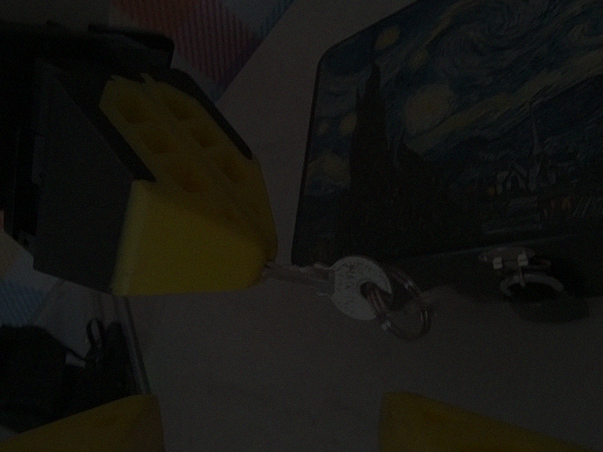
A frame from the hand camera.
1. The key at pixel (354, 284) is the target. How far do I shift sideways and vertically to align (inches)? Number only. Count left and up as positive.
-0.9, 0.3
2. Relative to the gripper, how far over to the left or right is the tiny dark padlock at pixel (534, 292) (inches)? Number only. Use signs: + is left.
-5.1
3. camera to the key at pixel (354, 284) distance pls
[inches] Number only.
4.8
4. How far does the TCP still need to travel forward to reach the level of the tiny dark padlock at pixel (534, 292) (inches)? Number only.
5.0
